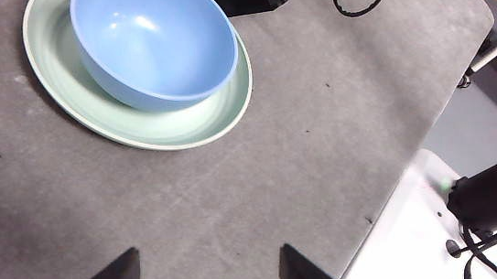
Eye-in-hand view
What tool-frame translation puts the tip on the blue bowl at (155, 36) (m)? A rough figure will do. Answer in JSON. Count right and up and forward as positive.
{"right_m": -0.05, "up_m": 0.04, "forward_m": 0.31}

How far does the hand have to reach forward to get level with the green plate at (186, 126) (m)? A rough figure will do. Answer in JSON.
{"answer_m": 0.25}

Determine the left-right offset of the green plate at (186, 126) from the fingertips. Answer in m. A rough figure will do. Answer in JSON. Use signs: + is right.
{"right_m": -0.02}

